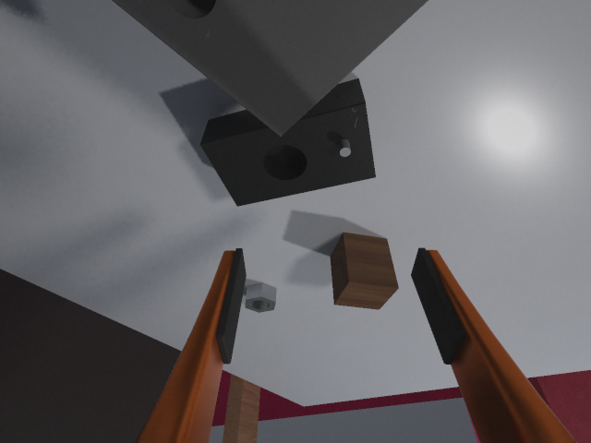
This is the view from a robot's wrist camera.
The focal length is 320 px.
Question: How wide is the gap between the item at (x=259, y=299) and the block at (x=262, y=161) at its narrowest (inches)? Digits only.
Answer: 4.5

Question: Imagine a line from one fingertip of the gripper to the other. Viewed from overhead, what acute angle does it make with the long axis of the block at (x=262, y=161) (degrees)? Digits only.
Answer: 16

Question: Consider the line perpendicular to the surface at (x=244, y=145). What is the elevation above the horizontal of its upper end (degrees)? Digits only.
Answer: 90

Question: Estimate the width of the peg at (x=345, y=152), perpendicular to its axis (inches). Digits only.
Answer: 0.2

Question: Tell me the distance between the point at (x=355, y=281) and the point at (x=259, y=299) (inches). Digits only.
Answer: 4.0

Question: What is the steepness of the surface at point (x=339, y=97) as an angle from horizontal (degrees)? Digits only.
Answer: 90

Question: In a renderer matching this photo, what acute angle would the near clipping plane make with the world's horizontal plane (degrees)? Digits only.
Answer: 48

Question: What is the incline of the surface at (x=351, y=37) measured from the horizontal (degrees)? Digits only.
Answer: 0

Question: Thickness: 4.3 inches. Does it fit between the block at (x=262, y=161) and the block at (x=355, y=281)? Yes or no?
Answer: No.

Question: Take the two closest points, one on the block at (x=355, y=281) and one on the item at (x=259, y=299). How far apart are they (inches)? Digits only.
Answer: 2.5

